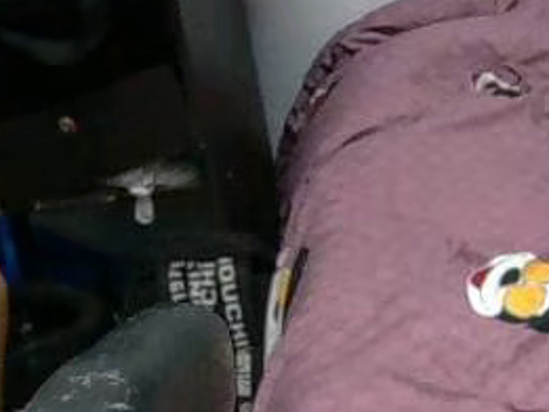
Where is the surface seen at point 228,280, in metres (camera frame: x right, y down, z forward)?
(-0.057, 0.098, 1.117)

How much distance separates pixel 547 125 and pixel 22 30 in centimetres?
60.4

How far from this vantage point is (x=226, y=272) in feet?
3.669

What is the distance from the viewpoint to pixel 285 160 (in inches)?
52.58

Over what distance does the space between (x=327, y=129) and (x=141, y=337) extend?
103.5cm

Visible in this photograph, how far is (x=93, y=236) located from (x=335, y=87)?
0.380 metres

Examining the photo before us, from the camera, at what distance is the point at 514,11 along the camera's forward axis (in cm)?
123.2

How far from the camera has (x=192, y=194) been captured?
1128mm

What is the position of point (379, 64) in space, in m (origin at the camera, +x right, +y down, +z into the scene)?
(0.145, -0.191, 1.181)

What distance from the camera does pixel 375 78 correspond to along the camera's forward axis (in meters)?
1.152

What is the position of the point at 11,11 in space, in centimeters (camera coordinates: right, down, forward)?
(-27.7, -20.6, 100.8)

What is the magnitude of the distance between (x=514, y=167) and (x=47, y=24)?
537mm

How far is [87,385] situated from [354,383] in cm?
60.7

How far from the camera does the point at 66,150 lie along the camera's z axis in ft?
3.629

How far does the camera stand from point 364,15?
4.272ft

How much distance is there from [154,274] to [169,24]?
12.23 inches

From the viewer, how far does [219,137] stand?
44.91 inches

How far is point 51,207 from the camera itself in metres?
1.142
